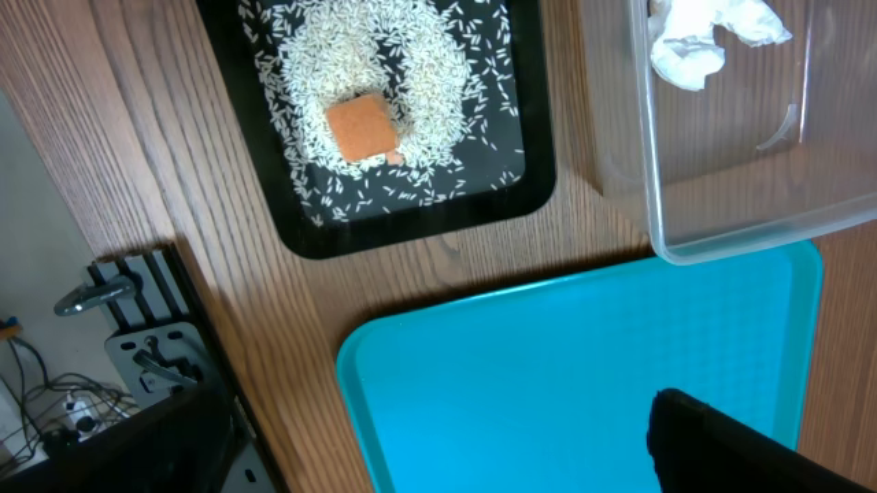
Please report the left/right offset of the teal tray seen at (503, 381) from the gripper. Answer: 5.6 centimetres to the right, roughly.
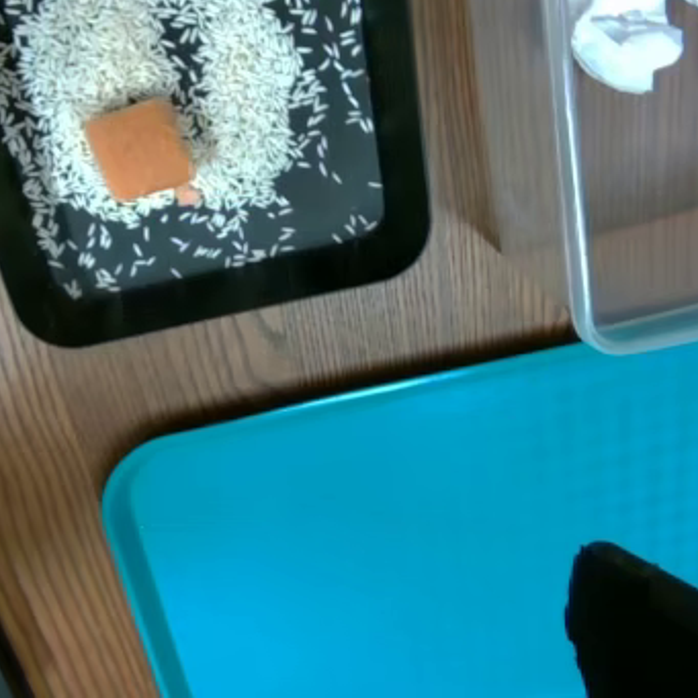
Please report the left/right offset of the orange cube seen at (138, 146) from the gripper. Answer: 5.0 centimetres to the left, roughly.
